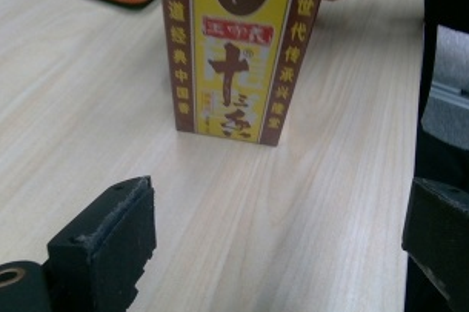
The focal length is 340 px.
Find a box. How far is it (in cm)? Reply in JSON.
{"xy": [237, 31], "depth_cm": 13.6}
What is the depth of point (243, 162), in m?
0.18
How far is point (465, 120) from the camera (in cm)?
111.9
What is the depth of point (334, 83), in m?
0.23
